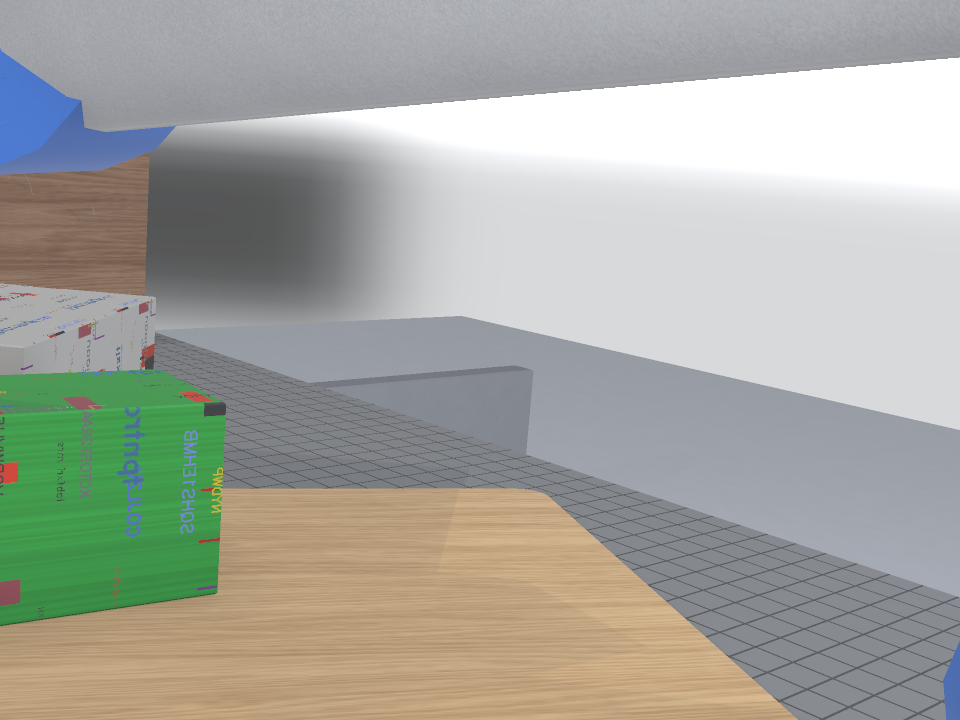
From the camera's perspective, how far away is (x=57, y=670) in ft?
1.372

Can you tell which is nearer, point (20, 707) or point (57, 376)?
point (20, 707)

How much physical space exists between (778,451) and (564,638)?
3806mm

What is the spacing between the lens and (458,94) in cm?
23.2

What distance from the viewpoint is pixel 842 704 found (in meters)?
0.444

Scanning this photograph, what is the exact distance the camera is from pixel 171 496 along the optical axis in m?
0.478

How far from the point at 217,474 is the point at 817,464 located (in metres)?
3.737

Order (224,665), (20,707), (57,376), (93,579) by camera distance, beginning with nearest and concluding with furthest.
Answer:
(20,707), (224,665), (93,579), (57,376)

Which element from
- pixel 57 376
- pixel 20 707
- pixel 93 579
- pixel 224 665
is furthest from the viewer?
pixel 57 376

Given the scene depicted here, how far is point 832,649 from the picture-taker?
495 mm

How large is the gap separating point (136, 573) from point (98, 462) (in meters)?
0.047

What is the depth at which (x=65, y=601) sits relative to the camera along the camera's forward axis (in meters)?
0.461

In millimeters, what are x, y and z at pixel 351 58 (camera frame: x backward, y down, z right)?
(-228, -55, -23)

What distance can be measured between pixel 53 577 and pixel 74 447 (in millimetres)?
49

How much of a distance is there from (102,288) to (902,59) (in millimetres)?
995

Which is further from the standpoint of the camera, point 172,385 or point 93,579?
point 172,385

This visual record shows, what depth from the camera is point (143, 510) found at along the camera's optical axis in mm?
472

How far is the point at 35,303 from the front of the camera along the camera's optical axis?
63.3 centimetres

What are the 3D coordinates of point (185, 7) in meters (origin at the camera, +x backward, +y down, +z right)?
(-0.241, -0.068, -0.057)

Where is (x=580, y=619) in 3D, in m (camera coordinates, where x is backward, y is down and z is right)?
(-0.502, 0.104, 0.040)

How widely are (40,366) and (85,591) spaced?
11.7 cm

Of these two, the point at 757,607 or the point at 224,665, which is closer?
the point at 224,665

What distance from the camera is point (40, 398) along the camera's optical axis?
1.525 ft
